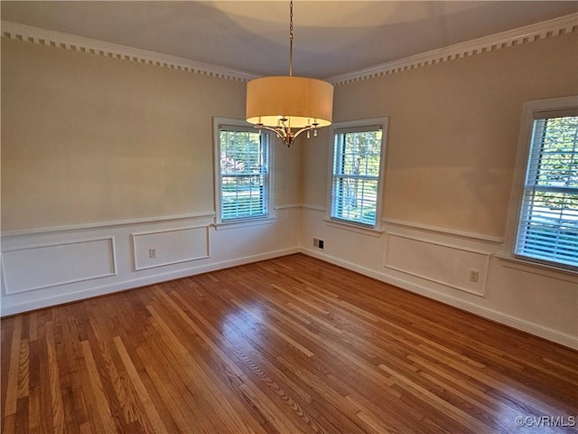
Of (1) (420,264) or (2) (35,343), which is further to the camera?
(1) (420,264)

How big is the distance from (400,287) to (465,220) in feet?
3.64

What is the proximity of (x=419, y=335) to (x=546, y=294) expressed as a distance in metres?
1.14

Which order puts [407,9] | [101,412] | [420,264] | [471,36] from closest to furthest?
[101,412], [407,9], [471,36], [420,264]

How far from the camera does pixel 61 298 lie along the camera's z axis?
10.4 feet

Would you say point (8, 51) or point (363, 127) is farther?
point (363, 127)

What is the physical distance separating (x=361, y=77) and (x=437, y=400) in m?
3.46

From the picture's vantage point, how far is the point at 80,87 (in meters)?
2.99

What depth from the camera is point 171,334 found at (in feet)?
8.74

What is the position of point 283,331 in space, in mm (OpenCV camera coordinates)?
(-52, 1015, 2748)

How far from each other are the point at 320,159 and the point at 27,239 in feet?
11.5

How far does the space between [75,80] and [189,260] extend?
2.26 meters

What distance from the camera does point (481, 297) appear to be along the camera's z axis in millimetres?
3057

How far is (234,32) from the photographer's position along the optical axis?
273 cm

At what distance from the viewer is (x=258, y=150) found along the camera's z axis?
4355mm

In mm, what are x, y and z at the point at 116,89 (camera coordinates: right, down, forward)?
(-1776, -1303, 3176)

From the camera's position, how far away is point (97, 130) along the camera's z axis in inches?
123

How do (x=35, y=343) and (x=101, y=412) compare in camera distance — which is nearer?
(x=101, y=412)

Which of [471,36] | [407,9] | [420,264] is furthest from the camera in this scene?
[420,264]

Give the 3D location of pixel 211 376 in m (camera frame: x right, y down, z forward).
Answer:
(-0.54, 1.11, 2.16)

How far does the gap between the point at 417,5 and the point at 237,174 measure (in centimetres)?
271

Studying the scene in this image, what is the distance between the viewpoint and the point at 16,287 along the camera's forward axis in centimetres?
294

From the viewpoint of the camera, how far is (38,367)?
2227 millimetres
